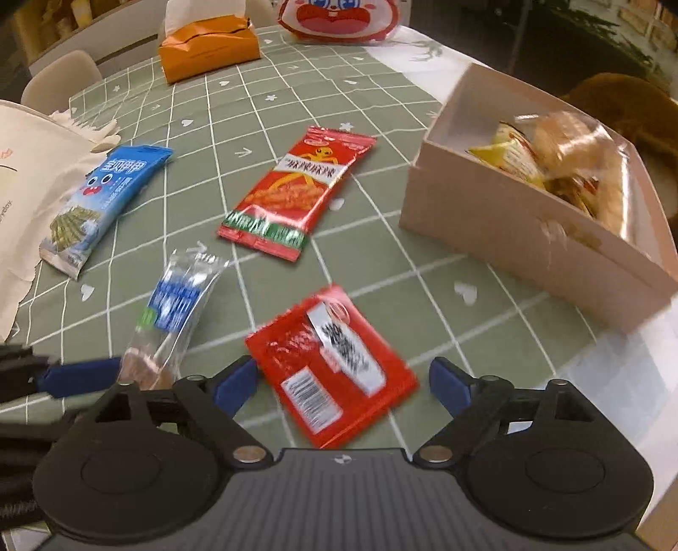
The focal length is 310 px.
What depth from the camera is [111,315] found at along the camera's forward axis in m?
0.17

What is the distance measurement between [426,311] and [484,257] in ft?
0.19

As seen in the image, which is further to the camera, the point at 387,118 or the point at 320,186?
the point at 387,118

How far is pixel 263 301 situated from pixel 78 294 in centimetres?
15.6

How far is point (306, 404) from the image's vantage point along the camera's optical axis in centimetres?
14.3

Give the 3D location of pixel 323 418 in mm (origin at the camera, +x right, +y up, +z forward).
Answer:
(-9, -62, 140)

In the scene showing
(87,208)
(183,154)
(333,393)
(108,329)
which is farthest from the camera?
(183,154)

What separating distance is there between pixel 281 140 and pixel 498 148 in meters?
0.19

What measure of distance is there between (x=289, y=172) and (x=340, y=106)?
0.13 m

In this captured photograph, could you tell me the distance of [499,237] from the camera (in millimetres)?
172

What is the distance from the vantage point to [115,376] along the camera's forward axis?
0.14 m

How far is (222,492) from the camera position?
0.04m

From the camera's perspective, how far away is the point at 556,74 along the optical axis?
1351 millimetres

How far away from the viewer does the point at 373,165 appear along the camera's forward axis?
0.795 feet

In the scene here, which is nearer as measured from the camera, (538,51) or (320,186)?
(320,186)

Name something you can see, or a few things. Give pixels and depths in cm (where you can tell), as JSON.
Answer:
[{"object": "orange tissue box", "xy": [207, 45], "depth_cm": 33.9}, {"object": "blue seaweed pack", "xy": [102, 204], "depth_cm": 20.5}, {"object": "long red snack pack", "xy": [296, 190], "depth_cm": 21.4}, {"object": "pink box", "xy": [529, 237], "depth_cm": 15.9}, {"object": "small red packet", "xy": [334, 363], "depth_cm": 15.2}, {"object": "white cloth bag", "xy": [25, 177]}]

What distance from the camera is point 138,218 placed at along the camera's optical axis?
21.7 cm

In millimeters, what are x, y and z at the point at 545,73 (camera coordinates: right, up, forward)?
(1358, 1429, 1436)
